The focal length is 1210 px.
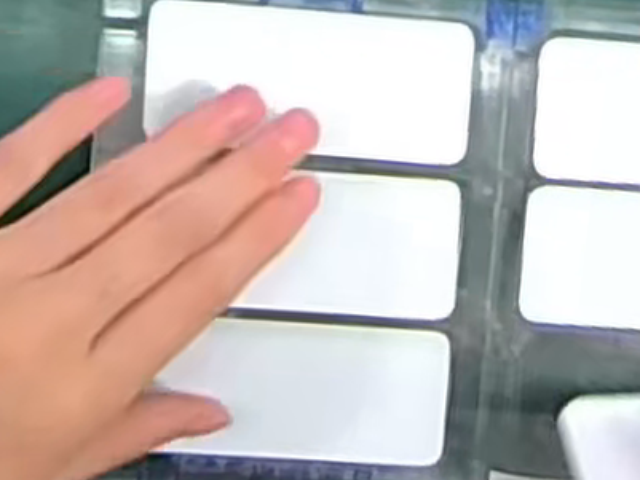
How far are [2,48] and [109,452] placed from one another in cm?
11.8

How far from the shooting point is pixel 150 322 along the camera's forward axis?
269mm

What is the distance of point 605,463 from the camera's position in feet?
0.950

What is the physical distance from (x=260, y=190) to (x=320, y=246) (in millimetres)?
26

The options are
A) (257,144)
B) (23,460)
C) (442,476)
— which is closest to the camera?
(23,460)

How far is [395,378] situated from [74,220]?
0.314 ft

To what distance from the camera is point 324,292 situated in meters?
0.308

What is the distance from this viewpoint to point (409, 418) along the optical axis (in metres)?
0.315

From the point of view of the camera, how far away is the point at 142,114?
12.11 inches

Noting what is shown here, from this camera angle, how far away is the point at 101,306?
264 mm

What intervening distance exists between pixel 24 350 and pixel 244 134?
0.075m

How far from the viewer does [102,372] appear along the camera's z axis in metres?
0.264

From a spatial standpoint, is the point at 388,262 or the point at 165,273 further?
the point at 388,262

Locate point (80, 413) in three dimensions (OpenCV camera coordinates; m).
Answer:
(-0.052, 0.038, 0.264)

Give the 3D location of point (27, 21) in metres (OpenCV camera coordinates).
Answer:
(-0.079, -0.059, 0.329)

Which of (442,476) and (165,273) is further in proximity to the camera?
(442,476)

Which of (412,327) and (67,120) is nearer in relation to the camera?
(67,120)

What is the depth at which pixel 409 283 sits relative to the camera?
12.28 inches

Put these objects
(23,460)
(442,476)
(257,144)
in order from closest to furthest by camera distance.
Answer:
1. (23,460)
2. (257,144)
3. (442,476)

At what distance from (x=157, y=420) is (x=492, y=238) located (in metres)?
0.098

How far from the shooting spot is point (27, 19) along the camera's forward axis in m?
0.329

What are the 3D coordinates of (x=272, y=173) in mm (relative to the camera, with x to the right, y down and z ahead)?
(-11, -16, 292)

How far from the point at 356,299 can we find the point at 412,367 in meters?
0.024
